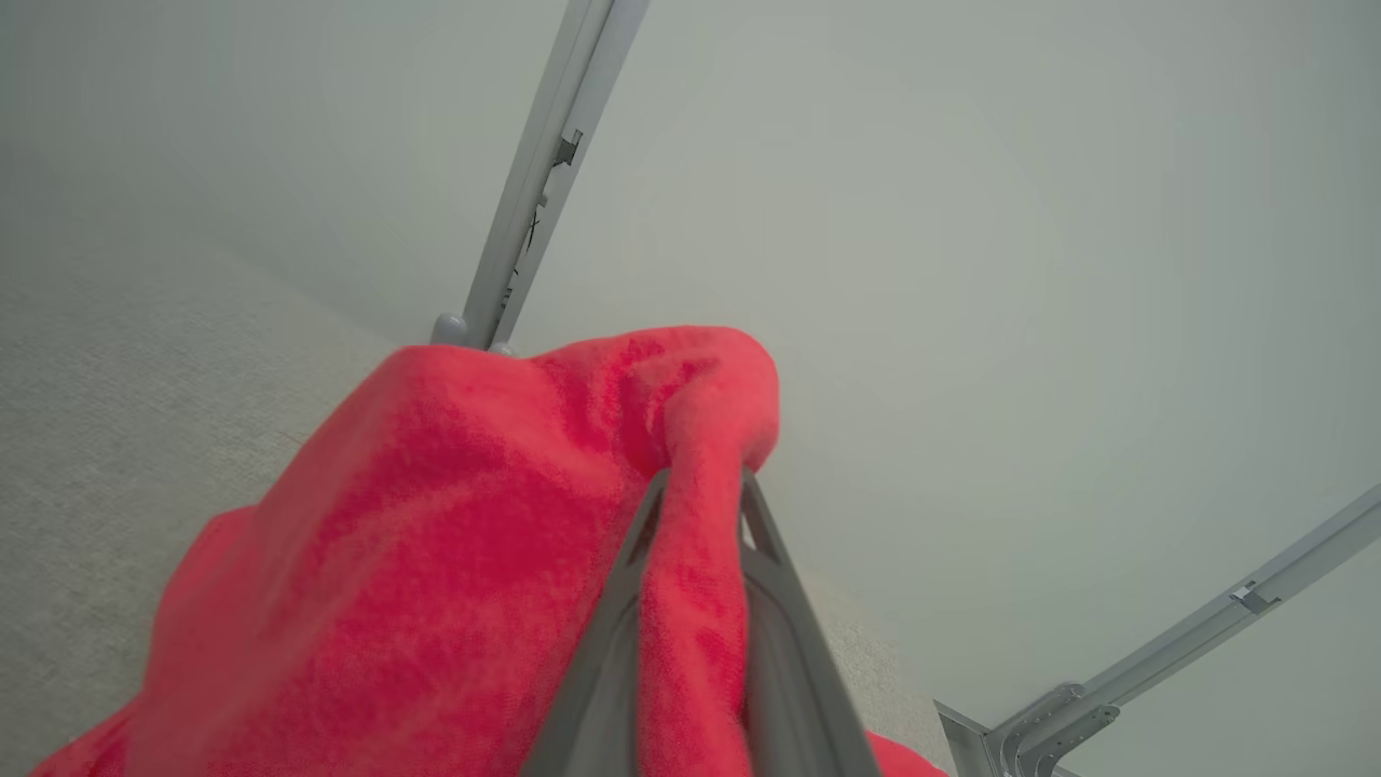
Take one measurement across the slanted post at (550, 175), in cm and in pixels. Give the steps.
Real size ≈ 6.8 cm
Endpoints: (513, 160), (571, 184)
Size in the image = √((571 - 513)² + (184 - 160)²) = 63 px
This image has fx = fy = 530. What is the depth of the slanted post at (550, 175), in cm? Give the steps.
Depth = focal length · real size / size in the image = 530 · 6.8 / 63 = 57.2 cm
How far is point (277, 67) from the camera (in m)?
0.547
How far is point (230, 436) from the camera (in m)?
0.233
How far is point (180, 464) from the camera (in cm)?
21.1
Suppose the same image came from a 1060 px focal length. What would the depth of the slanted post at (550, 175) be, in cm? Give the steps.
Depth = focal length · real size / size in the image = 1060 · 6.8 / 63 = 114.4 cm
